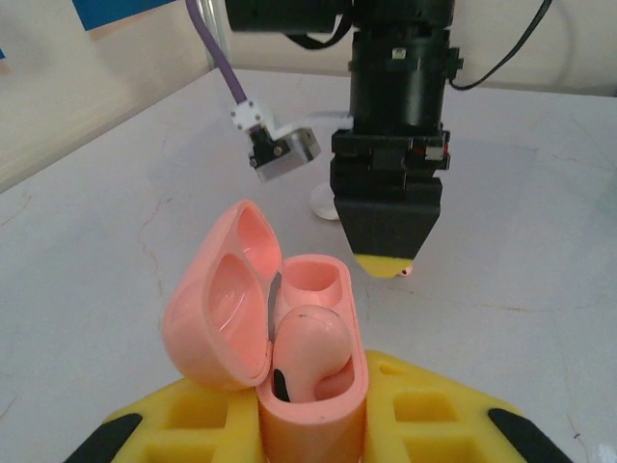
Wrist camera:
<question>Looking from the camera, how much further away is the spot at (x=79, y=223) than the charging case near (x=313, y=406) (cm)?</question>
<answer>by 34.4 cm</answer>
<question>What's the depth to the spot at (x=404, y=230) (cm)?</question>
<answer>The spot at (x=404, y=230) sits about 21.8 cm away.</answer>
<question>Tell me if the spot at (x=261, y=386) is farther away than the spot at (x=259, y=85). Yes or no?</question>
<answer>no</answer>
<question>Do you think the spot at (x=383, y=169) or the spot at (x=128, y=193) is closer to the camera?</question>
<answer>The closer one is the spot at (x=383, y=169).</answer>
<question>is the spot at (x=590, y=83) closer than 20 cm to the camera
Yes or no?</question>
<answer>no</answer>
